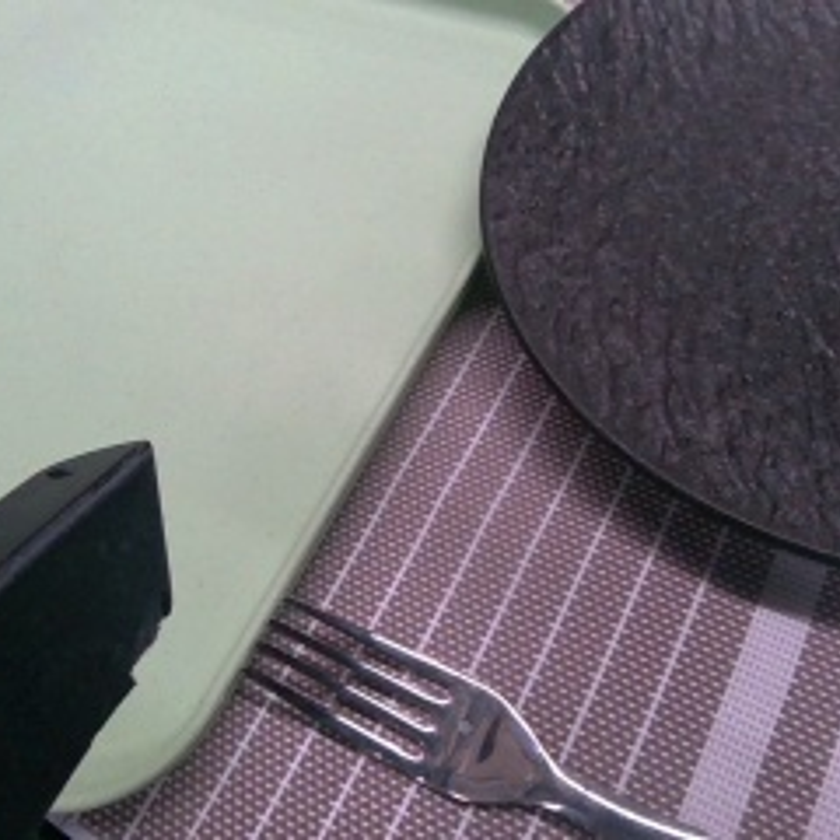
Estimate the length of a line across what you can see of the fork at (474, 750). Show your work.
Actual span ~ 2.2 cm
Edge pixels: (452, 795), (501, 698)
Span in pixels = sqrt((501 - 452)**2 + (795 - 698)**2) = 109 px
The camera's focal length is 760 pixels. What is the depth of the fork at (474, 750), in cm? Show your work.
Depth = focal length * actual span / span in pixels = 760 * 2.2 / 109 = 15.3 cm
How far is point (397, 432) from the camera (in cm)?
20.0
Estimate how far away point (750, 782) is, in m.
0.15
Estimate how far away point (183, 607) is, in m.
0.18
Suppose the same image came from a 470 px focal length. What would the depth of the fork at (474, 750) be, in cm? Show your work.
Depth = focal length * actual span / span in pixels = 470 * 2.2 / 109 = 9.5 cm
